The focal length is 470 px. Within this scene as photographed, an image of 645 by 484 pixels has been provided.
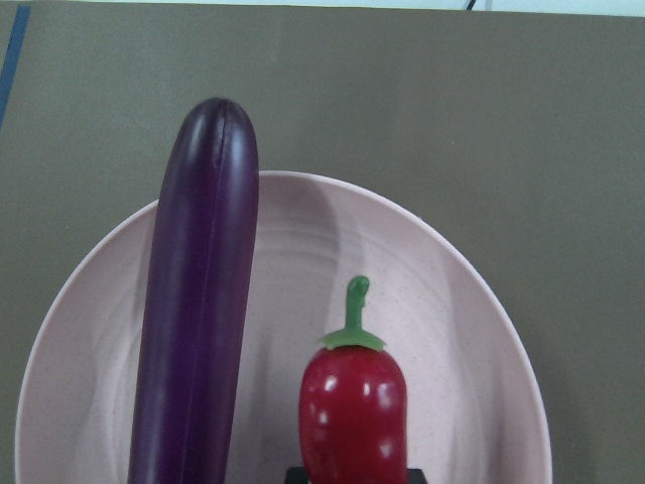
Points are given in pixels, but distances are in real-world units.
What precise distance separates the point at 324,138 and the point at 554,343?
142mm

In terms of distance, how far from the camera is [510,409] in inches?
7.13

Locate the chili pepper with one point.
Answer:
(352,413)

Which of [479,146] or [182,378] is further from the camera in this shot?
[479,146]

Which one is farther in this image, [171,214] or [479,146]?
[479,146]

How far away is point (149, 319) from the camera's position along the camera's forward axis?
17.4 centimetres

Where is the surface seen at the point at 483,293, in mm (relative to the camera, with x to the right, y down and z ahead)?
(63, 19, 183)

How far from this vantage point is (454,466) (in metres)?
0.196

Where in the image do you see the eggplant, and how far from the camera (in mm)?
(197, 301), 168 mm

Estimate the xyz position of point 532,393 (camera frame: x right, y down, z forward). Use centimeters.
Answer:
(7.8, 5.5, 17.4)

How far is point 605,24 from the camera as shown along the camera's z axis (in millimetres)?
217

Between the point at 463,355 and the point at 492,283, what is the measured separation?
0.119ft

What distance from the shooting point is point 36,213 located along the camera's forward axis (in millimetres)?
266

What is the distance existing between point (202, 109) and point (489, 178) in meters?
0.130

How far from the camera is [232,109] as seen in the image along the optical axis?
17.5cm

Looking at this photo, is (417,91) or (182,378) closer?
(182,378)

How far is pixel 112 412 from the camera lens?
0.751 feet

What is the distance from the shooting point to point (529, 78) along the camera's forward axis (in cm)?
22.0

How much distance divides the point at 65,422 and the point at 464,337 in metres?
0.190
